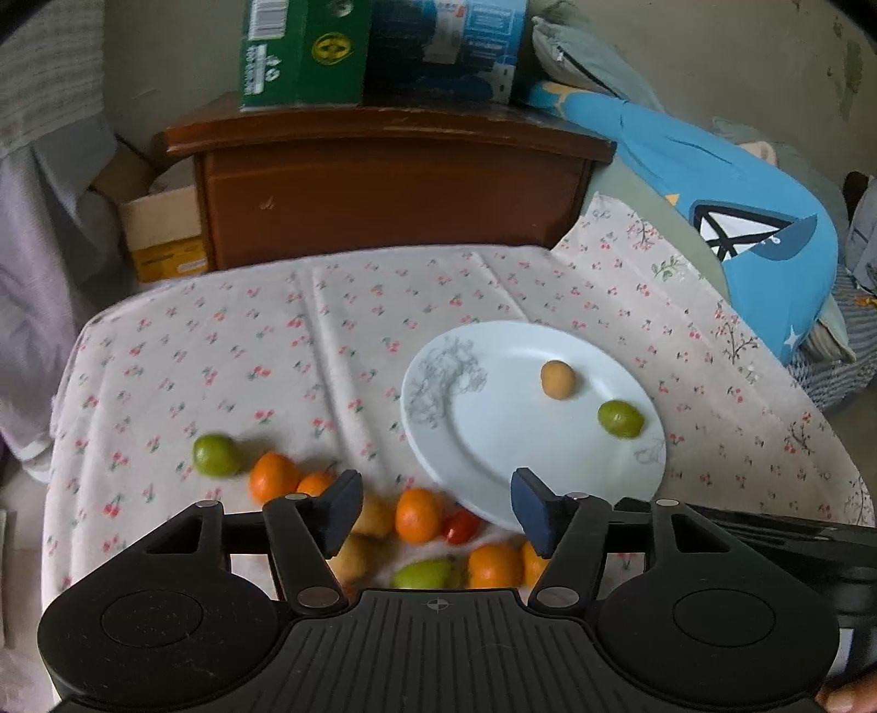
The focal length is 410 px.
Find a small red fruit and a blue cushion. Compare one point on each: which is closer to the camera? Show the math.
Small red fruit: at (462, 525), depth ≈ 21.4 cm
Blue cushion: at (740, 209), depth ≈ 27.7 cm
Comparison: 21.4 < 27.7
Closer to the camera: small red fruit
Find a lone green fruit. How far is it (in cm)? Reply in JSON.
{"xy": [215, 454], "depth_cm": 21.2}
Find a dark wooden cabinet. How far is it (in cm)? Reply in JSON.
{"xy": [384, 187], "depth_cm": 38.1}
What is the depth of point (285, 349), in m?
0.312
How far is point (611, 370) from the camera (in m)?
0.331
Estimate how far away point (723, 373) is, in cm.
32.7
